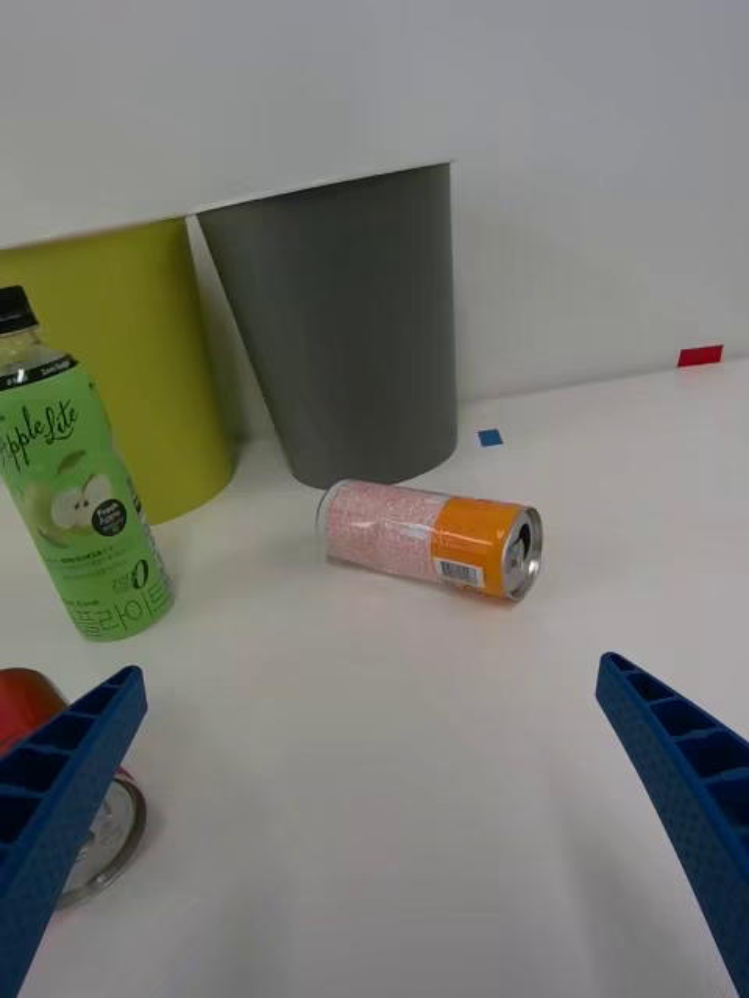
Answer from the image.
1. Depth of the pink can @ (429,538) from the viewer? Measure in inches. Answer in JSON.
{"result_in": 13.7}
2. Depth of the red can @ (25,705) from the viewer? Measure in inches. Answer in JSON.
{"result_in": 10.5}
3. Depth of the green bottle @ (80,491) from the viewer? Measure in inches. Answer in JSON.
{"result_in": 13.2}
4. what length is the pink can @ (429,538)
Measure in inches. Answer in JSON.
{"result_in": 5.5}
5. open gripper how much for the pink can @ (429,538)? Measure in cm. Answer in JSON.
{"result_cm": 5.2}
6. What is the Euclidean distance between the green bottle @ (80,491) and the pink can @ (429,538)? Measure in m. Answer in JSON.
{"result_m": 0.195}
